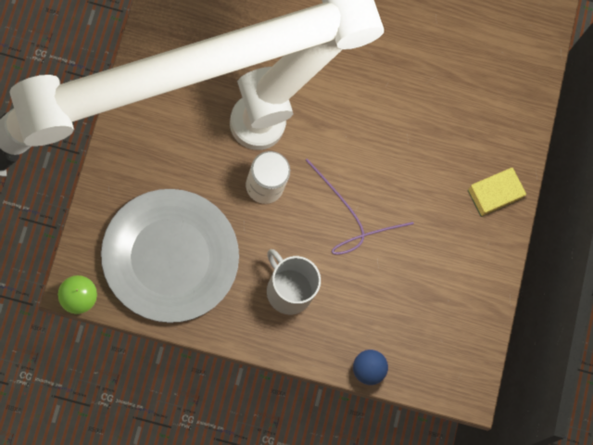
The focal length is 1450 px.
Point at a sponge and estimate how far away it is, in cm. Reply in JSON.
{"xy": [497, 192], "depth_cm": 283.5}
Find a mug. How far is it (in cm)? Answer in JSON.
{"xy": [292, 283], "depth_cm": 276.7}
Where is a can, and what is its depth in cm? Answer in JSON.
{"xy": [268, 177], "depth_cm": 270.5}
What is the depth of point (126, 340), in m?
3.415
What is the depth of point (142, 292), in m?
2.720
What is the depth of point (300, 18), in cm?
237.8
